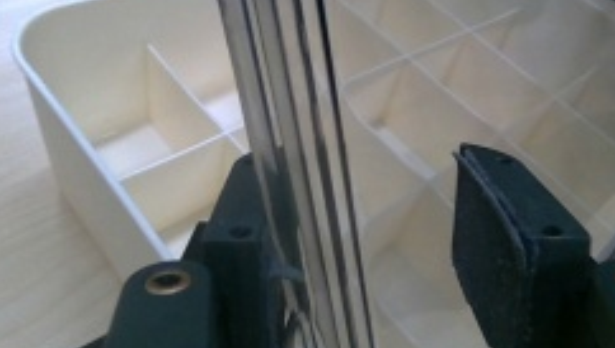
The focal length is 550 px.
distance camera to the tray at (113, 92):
25 centimetres
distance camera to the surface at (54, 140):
20 centimetres
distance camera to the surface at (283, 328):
8 centimetres
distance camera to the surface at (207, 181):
24 centimetres
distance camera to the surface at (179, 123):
25 centimetres
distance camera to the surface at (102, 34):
23 centimetres
